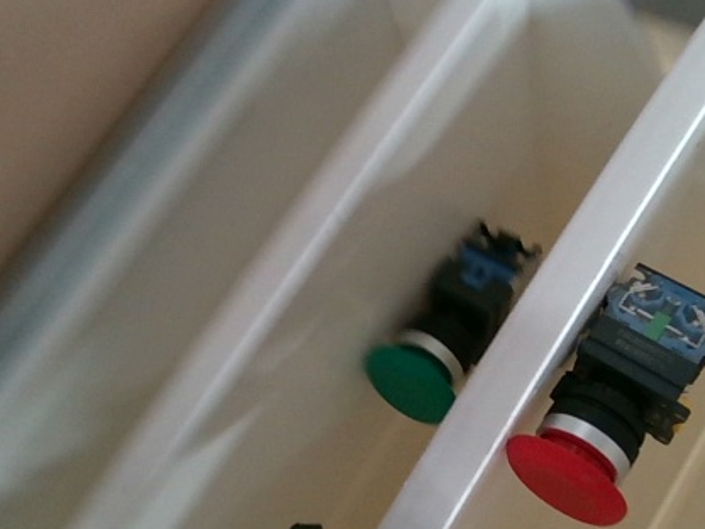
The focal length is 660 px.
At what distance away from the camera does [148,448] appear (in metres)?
0.148

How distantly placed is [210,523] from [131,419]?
5.5 cm

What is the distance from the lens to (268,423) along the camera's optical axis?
0.647 ft

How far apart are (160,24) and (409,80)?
3.50 inches

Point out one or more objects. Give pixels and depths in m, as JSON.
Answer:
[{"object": "button", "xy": [571, 473], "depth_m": 0.156}, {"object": "drawer", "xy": [621, 204], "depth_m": 0.151}]

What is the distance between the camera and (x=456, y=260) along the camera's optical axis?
244mm

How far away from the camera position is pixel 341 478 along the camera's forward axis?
267 millimetres

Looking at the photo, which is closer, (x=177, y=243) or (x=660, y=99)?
(x=660, y=99)

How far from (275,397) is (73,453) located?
77mm

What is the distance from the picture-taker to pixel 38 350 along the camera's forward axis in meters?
0.206

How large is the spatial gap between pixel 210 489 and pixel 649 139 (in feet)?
0.477

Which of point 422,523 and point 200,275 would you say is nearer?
point 422,523

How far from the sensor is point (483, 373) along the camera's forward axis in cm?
14.2

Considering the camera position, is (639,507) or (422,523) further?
(639,507)

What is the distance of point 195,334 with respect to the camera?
23.2 centimetres

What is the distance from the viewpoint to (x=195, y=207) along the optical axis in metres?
0.217

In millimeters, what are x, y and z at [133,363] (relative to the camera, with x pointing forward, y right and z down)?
(222, -72, 33)

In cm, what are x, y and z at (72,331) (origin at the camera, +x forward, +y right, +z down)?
(20.8, -8.6, 2.1)
